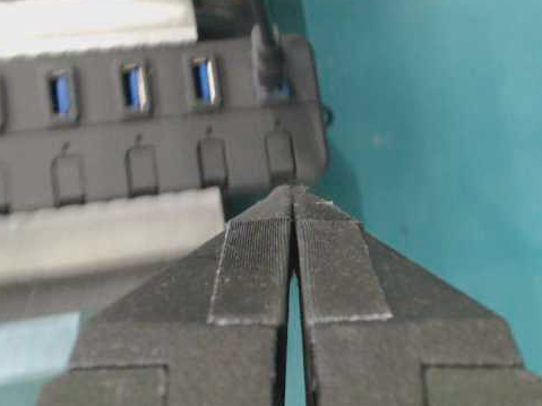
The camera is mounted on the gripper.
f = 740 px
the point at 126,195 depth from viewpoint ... 21.1 centimetres
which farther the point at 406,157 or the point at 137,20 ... the point at 406,157
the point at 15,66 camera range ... 21.4 centimetres
